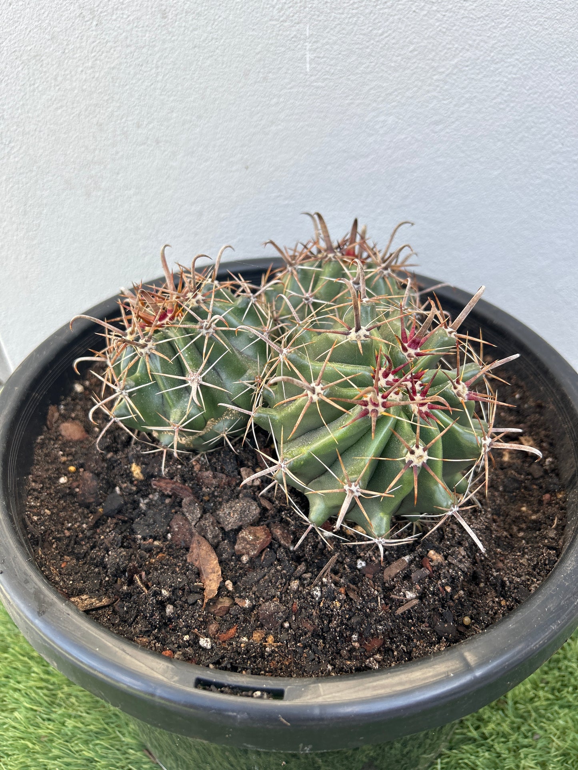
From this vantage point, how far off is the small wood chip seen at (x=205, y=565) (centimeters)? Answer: 38.8
